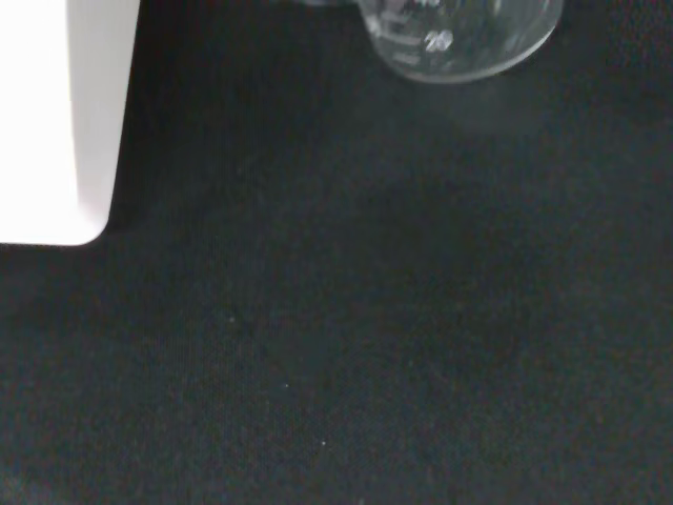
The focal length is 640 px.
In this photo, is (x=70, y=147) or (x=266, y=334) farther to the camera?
(x=266, y=334)

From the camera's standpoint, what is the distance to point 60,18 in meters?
0.13

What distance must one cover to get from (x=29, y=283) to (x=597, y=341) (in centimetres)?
13.8

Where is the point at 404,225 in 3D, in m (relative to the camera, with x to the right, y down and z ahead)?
(0.016, -0.007, 0.163)

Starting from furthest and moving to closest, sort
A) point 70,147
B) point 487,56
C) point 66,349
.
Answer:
point 487,56 > point 66,349 > point 70,147

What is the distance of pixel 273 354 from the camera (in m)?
0.15

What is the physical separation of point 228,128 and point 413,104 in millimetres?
50

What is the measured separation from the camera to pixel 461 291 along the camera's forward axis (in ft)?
0.52

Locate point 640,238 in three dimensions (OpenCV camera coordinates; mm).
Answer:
(76, -4, 163)

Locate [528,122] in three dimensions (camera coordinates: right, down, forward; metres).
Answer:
(0.050, -0.035, 0.172)

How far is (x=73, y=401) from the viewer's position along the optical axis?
14.9 cm

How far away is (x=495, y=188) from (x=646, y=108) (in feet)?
0.16

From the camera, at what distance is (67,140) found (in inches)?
5.20

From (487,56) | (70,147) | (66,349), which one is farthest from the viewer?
(487,56)

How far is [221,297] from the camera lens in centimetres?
15.7

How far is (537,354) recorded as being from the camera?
0.15 m

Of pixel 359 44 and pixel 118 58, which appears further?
pixel 359 44

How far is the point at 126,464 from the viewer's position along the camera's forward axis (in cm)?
14.6

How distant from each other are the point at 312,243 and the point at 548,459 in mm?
75

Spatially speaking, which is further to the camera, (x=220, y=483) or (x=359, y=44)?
(x=359, y=44)

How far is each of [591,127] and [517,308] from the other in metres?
0.05

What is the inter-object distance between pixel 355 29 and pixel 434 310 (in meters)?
0.08

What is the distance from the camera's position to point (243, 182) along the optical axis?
0.543 feet
